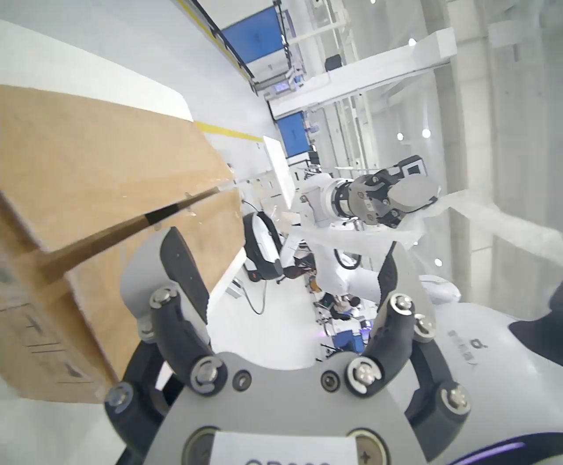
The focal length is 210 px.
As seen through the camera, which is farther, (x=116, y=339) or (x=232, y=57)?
(x=232, y=57)

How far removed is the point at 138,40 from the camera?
1.351m

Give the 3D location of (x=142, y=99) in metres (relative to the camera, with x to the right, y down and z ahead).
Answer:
(-0.325, -0.298, 0.452)

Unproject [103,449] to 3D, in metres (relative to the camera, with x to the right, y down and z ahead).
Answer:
(-0.227, 0.268, 0.226)

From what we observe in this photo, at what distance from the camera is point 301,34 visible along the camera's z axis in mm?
4147

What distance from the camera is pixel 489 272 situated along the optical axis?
15.048ft

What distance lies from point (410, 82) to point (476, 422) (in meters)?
5.961

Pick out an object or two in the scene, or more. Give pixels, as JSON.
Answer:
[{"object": "film", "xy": [348, 233]}]

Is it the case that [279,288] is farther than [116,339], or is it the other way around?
[279,288]

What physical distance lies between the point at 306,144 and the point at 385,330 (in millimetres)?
5770

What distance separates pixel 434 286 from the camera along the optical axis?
21.08 inches

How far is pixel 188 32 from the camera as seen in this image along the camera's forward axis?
2142mm

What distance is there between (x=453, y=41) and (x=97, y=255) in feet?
17.135

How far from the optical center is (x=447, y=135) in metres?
4.060

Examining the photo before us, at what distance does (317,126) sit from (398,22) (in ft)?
8.425

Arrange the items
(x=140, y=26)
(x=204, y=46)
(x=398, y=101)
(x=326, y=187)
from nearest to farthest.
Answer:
(x=326, y=187) → (x=140, y=26) → (x=204, y=46) → (x=398, y=101)

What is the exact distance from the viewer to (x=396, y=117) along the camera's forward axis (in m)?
5.139

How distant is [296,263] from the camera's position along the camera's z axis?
3.099 metres
